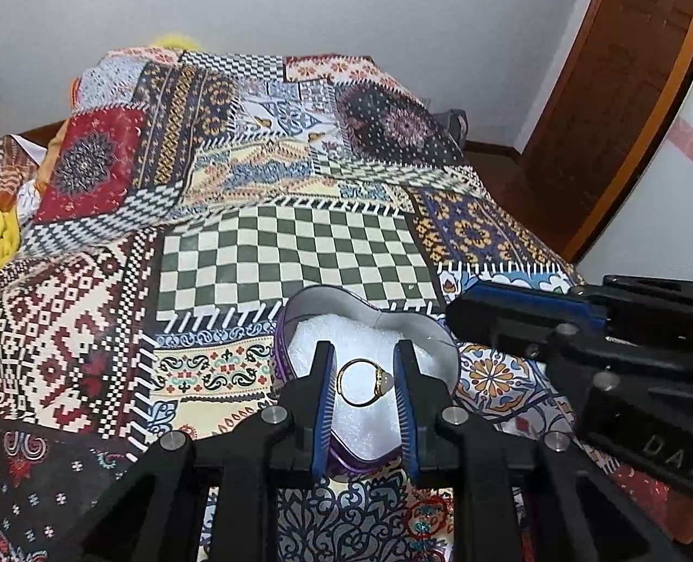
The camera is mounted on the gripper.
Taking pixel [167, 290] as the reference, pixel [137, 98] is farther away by 20 cm.
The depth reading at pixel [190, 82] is 46 cm.
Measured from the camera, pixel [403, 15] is 112 cm away.
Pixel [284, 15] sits 100 cm from the camera.
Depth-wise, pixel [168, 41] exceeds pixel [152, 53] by 43 cm.
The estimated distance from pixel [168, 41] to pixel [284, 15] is 47 cm.
